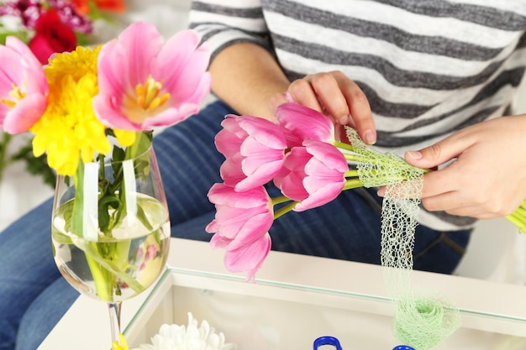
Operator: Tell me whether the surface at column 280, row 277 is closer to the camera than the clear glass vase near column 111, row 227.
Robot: no
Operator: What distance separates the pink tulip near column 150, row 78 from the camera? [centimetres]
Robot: 68.5
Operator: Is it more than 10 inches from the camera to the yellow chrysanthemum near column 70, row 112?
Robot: yes
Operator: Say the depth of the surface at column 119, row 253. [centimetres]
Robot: 74.0
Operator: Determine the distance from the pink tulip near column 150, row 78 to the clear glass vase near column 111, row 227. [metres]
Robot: 0.118
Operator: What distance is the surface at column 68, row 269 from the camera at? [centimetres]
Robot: 75.8
